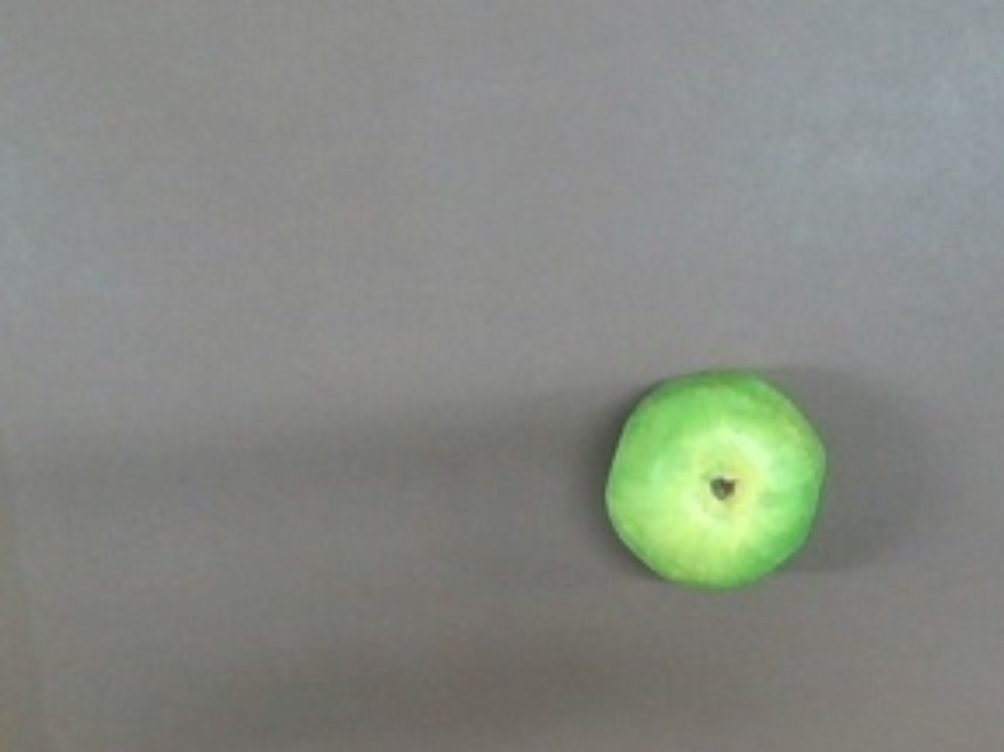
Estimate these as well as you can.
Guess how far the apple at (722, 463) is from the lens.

18 in.

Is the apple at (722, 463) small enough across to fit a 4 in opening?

Yes.

